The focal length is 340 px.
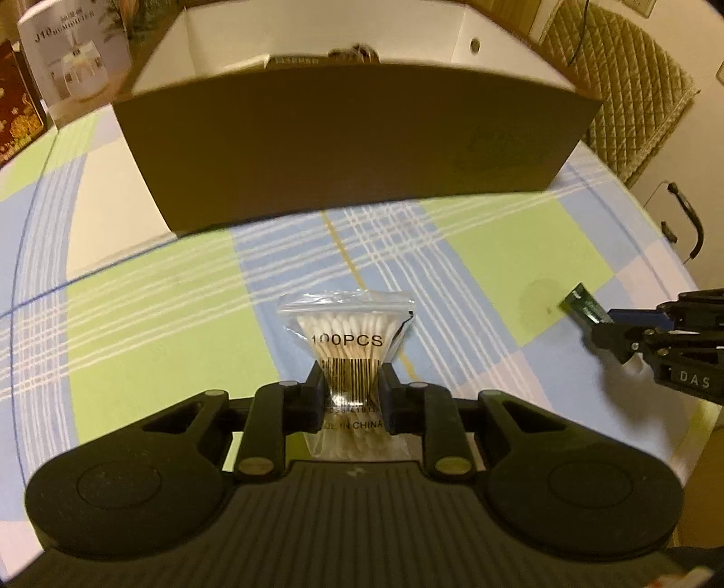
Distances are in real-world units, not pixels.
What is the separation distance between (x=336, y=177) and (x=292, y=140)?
4.5cm

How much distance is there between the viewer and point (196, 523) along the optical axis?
4.1cm

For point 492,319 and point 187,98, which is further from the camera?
point 492,319

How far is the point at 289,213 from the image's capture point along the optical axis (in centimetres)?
24.0

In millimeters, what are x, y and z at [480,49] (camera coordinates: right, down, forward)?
(149, -284, 308)

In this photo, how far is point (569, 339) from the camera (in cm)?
20.9

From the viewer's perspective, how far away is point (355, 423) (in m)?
0.133

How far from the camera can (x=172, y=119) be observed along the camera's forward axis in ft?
0.460

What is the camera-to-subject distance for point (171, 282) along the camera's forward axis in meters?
0.204

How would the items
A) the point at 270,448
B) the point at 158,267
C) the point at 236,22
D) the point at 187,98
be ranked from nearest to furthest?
the point at 270,448
the point at 187,98
the point at 158,267
the point at 236,22

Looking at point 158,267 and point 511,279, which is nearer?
point 158,267

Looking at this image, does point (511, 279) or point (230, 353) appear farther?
point (511, 279)

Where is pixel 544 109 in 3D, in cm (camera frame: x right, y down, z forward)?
(13.3, -12.7, 18.7)

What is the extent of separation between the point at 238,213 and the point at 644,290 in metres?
0.368

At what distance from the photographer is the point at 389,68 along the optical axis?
14.6 cm

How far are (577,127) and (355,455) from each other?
0.280 metres

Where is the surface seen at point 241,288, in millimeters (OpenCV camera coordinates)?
(-73, 0, 208)

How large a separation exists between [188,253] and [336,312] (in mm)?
128

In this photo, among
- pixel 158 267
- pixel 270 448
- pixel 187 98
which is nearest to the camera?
pixel 270 448

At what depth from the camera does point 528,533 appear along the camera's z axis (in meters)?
0.039

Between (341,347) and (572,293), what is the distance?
0.586 ft

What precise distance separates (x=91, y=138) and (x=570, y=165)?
55.8 centimetres

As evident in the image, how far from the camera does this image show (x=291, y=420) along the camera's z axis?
0.323ft
